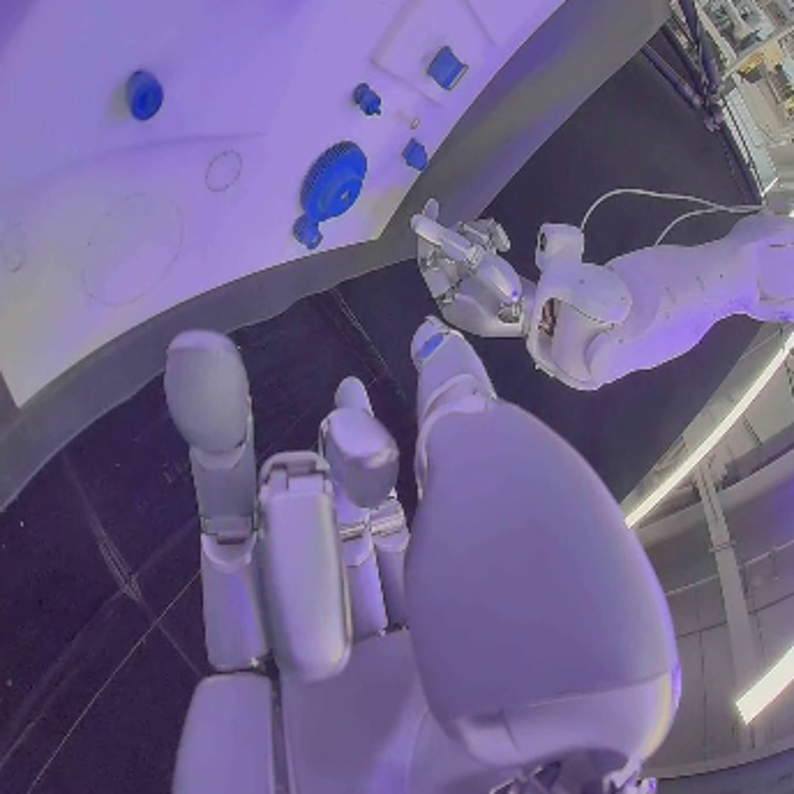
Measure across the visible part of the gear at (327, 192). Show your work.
True size ≈ 5.9 cm
Edges: (310, 217), (359, 147)
Apparent size = √((359 - 310)² + (217 - 147)²) = 85 px
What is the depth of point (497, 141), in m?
0.388
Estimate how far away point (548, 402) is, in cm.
106.5
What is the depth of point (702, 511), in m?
1.999
